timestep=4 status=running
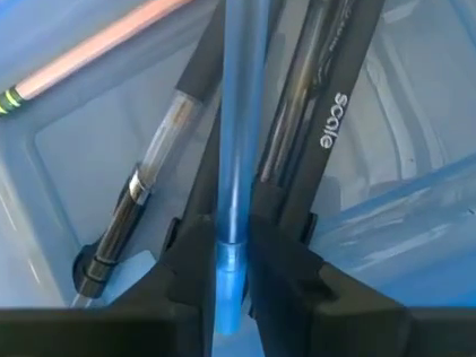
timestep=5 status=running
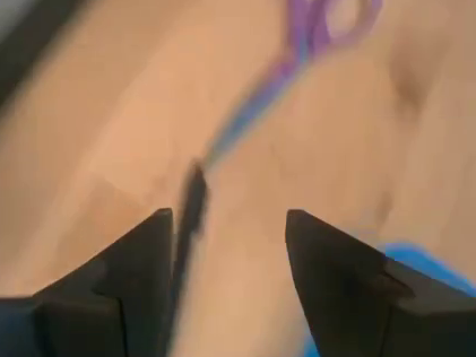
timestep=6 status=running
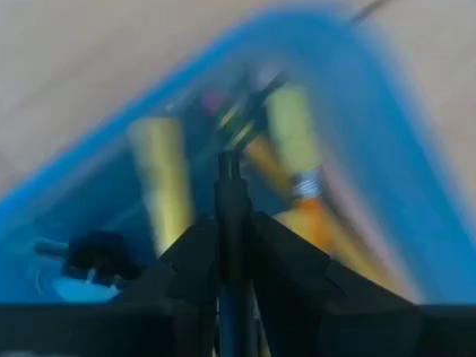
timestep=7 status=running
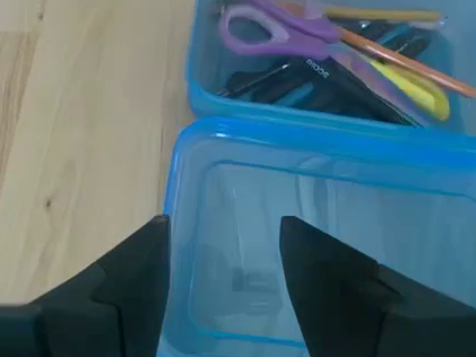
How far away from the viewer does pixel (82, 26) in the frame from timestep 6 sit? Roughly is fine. approximately 4 inches
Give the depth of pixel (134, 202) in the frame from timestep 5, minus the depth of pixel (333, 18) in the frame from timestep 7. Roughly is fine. -3 inches
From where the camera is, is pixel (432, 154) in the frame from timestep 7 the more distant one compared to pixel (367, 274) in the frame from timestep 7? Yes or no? yes
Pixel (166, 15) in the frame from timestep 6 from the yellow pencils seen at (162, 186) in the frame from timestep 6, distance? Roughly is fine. approximately 2 inches
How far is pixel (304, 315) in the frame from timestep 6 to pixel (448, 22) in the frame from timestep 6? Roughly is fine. approximately 5 inches
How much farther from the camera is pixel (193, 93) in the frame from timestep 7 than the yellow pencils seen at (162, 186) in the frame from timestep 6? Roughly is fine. 5 inches
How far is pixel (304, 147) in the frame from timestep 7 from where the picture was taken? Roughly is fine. approximately 10 inches
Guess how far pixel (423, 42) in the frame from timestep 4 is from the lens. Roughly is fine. approximately 5 inches
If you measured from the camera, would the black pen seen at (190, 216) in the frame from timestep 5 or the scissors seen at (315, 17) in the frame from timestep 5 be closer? the black pen
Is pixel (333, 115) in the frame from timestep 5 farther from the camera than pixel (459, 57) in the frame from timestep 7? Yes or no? no
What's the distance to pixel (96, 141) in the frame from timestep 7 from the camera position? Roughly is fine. approximately 9 inches
